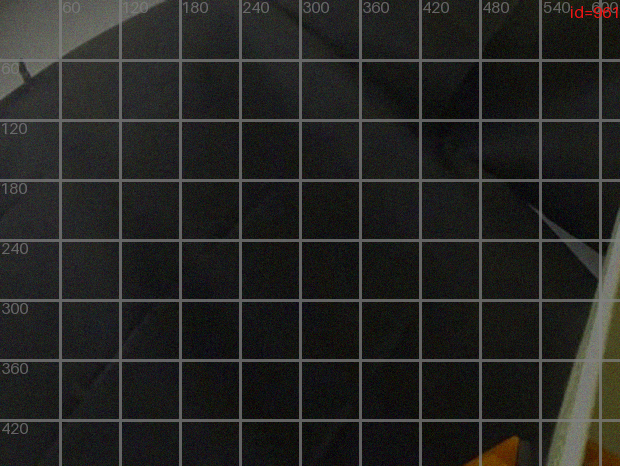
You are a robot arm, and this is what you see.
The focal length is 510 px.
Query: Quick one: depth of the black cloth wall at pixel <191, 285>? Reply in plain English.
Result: The black cloth wall at pixel <191, 285> sits about 0.815m away.
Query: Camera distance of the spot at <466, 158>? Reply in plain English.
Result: Estimated at 1.041m.
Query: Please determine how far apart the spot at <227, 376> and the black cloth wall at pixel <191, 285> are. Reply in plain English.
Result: approx 0.169m
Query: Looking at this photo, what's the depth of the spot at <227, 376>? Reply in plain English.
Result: It's 0.750m away.
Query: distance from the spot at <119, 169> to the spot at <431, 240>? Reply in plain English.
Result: Somewhere around 0.604m.
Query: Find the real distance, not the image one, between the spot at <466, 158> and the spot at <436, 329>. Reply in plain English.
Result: It's about 0.440m.
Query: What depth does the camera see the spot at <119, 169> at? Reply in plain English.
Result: Roughly 0.901m from the viewpoint.
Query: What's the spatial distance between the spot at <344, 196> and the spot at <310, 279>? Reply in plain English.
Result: Roughly 0.195m in a straight line.
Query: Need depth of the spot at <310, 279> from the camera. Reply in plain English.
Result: It's roughly 0.847m from the lens.
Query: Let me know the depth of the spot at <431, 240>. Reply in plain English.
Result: I'd say 0.916m.
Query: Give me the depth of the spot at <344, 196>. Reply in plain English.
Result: Looks like 0.938m.
